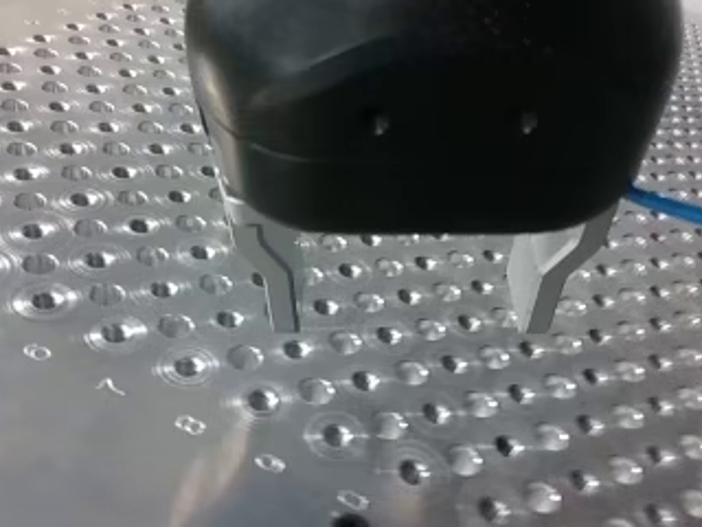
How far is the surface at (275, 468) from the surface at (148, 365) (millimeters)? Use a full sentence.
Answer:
The estimated distance from the surface at (148, 365) to the surface at (275, 468) is 41 millimetres.
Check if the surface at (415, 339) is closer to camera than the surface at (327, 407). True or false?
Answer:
false
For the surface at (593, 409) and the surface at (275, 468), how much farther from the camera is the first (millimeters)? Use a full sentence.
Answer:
Behind the surface at (275, 468), at a greater camera distance, sits the surface at (593, 409), by 39 millimetres.
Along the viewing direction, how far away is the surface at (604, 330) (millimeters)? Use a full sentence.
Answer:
Seen from the camera, the surface at (604, 330) lies at a depth of 215 millimetres.
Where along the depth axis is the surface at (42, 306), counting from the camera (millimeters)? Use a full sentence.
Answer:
The distance between the lens and the surface at (42, 306) is 167 millimetres.
